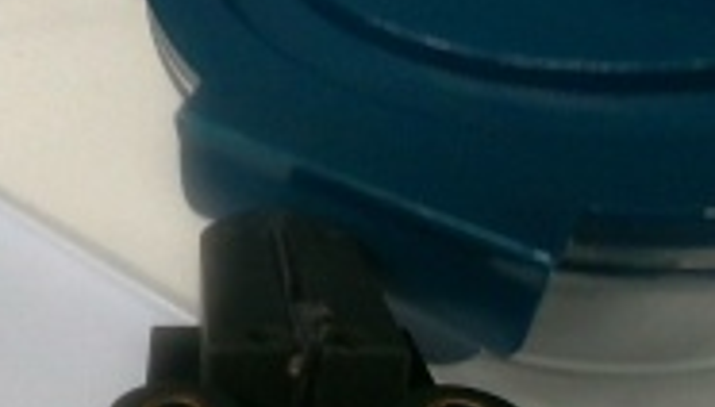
<question>In terms of distance from the camera, by what margin does the point at (336,13) exceed the point at (467,278)? A rough figure will do. Write numbers in words.</question>
<answer>two centimetres</answer>
<question>In terms of distance from the camera, by what margin does the point at (190,236) exceed the point at (693,170)? A rough figure will do. Write numbers in words.</question>
<answer>eight centimetres</answer>
<question>In terms of distance from the camera, by what margin does the point at (24,339) exceed the point at (247,359)? A rough figure will do. Write numbers in words.</question>
<answer>eleven centimetres</answer>
